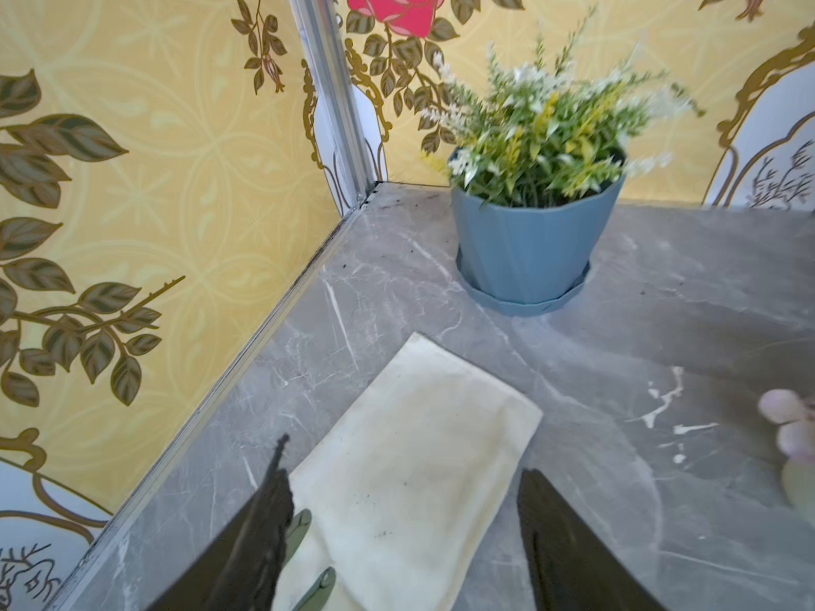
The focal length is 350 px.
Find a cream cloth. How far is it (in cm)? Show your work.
Pixel: (402, 481)
Edge pixels: (309, 455), (482, 537)
Size in the image = sqrt((482 - 309)**2 + (537 - 455)**2) = 191 px
Actual size ~ 13.4 cm
Depth = focal length * actual size / size in the image = 350 * 13.4 / 191 = 24.6 cm
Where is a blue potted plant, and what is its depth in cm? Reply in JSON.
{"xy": [538, 165], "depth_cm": 23.3}
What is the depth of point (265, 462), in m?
0.28
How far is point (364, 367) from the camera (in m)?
0.32
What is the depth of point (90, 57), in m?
0.25
